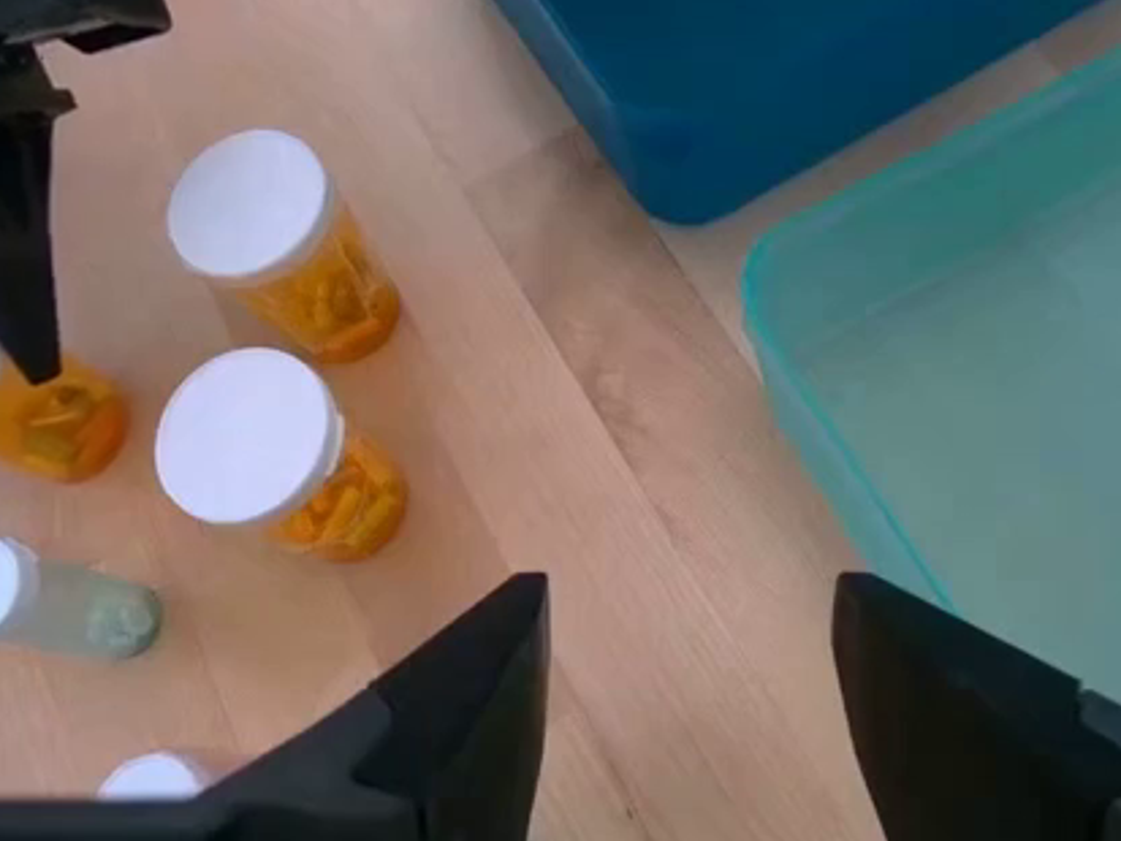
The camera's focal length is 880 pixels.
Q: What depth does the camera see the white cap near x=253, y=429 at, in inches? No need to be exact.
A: around 8 inches
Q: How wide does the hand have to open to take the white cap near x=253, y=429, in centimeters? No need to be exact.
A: around 4 centimeters
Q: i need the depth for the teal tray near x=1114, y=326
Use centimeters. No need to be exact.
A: around 25 centimeters
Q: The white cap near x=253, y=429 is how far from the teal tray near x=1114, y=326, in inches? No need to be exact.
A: around 9 inches
